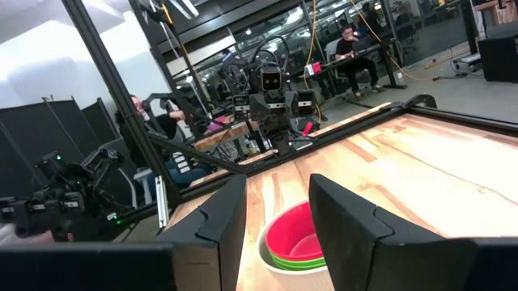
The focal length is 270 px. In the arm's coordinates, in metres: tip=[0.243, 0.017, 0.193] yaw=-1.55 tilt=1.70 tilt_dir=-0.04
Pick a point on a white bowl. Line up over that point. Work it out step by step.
White bowl: pixel (288, 277)
Spot straight below the gripper: below the image
Gap right in the image ~ -0.041 m
Gap up in the image ~ 0.121 m
Image right, in the arm's axes = (cos(yaw), sin(yaw)) = (cos(-1.55), sin(-1.55)) = (0.021, -1.000)
Image up, in the arm's axes = (-sin(yaw), cos(yaw)) = (1.000, 0.021)
Move = gap right * image right + gap up * image up = -0.041 * (0.021, -1.000) + 0.121 * (1.000, 0.021) = (0.120, 0.044) m
Target = tip + move = (0.243, 0.017) + (0.120, 0.044) = (0.363, 0.061) m
Length of the move = sqrt(0.120**2 + 0.044**2) = 0.128 m
Lined up before moving (within 0.02 m)? 0.128 >= 0.02, so no
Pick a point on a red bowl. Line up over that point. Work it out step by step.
Red bowl: pixel (292, 239)
Spot straight below the gripper: below the image
Gap right in the image ~ -0.032 m
Gap up in the image ~ 0.200 m
Image right, in the arm's axes = (cos(yaw), sin(yaw)) = (cos(-1.55), sin(-1.55)) = (0.021, -1.000)
Image up, in the arm's axes = (-sin(yaw), cos(yaw)) = (1.000, 0.021)
Move = gap right * image right + gap up * image up = -0.032 * (0.021, -1.000) + 0.200 * (1.000, 0.021) = (0.199, 0.036) m
Target = tip + move = (0.243, 0.017) + (0.199, 0.036) = (0.442, 0.053) m
Length of the move = sqrt(0.199**2 + 0.036**2) = 0.202 m
Lined up before moving (within 0.02 m)? 0.202 >= 0.02, so no
